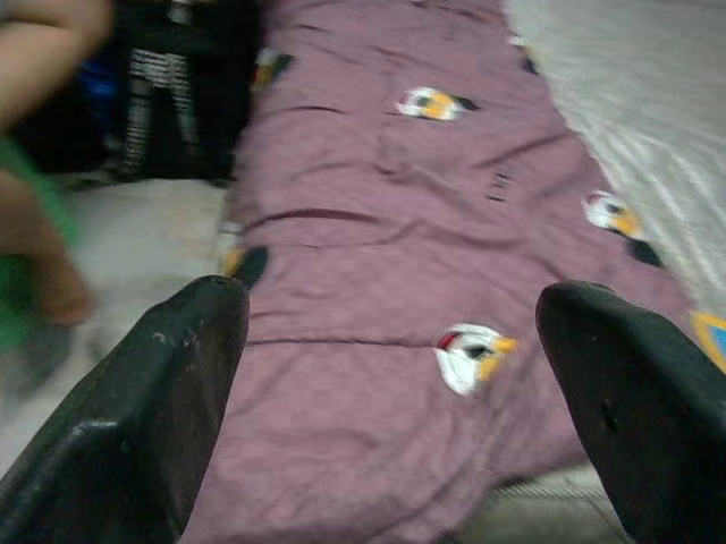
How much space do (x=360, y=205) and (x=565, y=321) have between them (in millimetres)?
450

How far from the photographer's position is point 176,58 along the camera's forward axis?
0.949 m

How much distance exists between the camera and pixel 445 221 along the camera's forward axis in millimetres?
522

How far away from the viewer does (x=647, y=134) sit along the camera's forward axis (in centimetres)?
78.3

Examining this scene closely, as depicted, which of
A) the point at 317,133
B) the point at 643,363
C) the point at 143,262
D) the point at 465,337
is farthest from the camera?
the point at 143,262

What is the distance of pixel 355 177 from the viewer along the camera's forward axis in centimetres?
56.9

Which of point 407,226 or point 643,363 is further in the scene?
point 407,226

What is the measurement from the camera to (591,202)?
0.595 metres

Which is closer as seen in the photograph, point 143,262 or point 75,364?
point 75,364

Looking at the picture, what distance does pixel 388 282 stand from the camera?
18.00 inches

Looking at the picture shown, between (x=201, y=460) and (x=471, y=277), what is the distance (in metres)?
0.421

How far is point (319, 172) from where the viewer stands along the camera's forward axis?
0.570 meters

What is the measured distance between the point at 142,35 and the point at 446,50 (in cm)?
61.2

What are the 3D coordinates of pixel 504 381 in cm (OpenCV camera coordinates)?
(10.4, 8.1, 34.9)

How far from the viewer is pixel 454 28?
3.031 ft

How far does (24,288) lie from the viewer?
2.718 feet

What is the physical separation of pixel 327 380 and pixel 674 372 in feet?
1.090

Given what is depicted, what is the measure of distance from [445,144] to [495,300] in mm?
283

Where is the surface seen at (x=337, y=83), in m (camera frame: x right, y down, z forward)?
(-0.047, -0.308, 0.739)

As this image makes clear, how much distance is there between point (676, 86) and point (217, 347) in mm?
1144

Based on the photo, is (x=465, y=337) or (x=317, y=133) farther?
(x=317, y=133)

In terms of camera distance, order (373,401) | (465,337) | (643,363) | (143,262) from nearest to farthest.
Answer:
(643,363) < (373,401) < (465,337) < (143,262)

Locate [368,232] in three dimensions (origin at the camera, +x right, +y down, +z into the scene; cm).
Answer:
(0.2, -4.5, 50.2)
